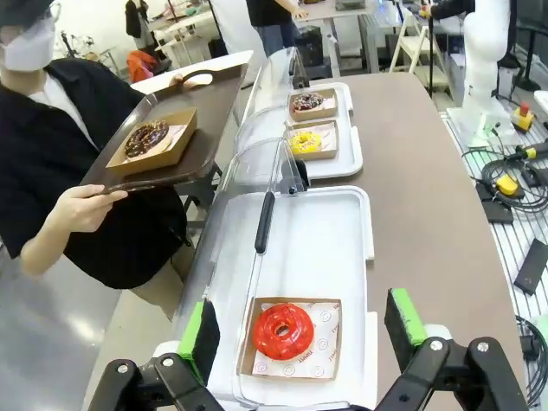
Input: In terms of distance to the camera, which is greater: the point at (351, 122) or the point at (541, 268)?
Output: the point at (351, 122)
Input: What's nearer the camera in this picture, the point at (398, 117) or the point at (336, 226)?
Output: the point at (336, 226)
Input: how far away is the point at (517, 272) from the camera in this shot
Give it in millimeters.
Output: roughly 564 millimetres
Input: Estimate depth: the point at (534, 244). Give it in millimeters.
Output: roughly 575 millimetres
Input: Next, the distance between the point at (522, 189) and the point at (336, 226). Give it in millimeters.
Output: roughly 554 millimetres
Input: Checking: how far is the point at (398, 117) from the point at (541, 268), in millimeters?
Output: roughly 555 millimetres
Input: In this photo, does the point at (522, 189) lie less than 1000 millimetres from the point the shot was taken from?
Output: yes
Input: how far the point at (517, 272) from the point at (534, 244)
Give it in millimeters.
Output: roughly 94 millimetres
